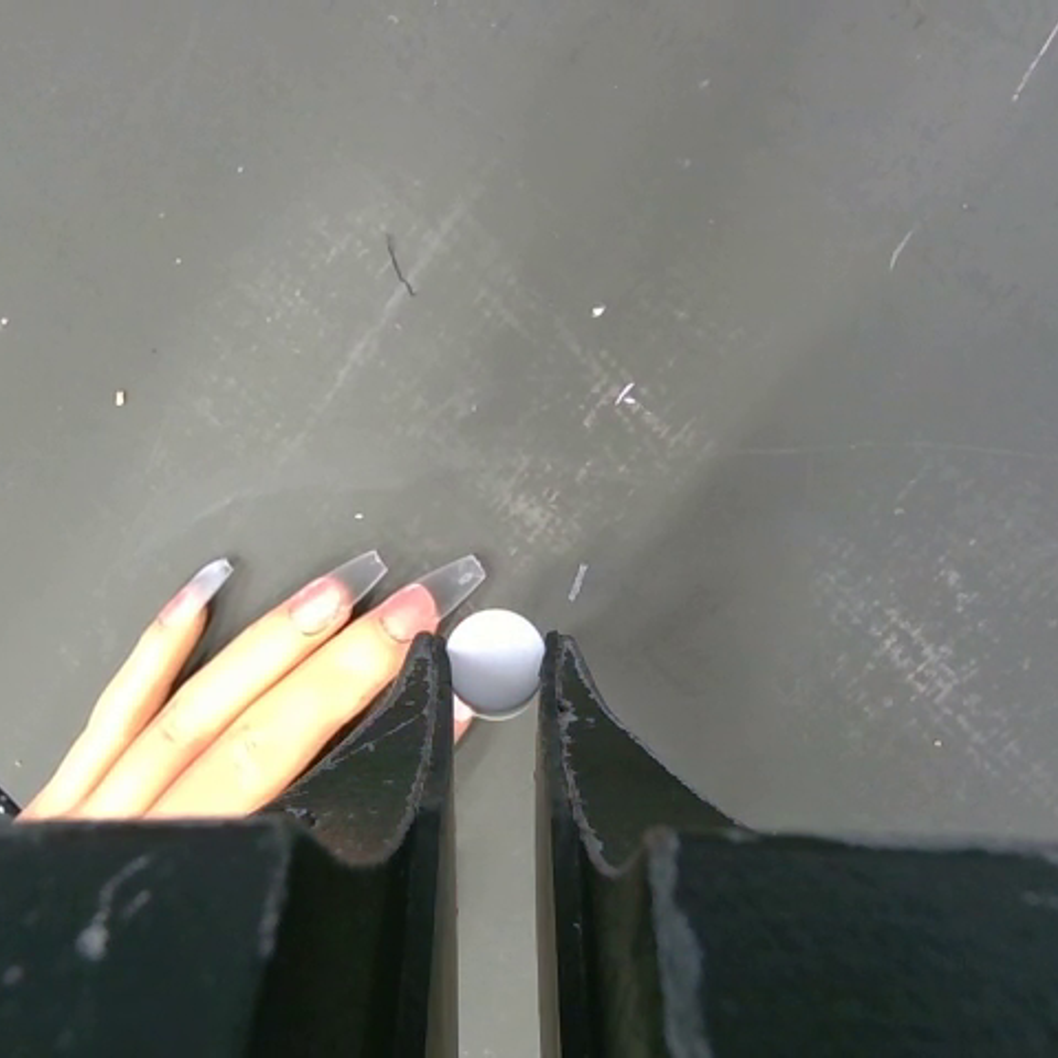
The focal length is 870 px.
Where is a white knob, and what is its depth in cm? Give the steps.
Pixel: (494, 660)
Edges: (494, 609), (494, 719)
Apparent size = 719 - 609 = 110 px
Actual size: about 1.7 cm
Distance from the camera = focal length * actual size / apparent size = 870 * 1.7 / 110 = 13.4 cm
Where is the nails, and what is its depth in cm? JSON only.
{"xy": [452, 585], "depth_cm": 17.9}
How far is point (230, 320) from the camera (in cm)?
18.6
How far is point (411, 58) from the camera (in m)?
0.167
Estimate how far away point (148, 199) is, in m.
0.187
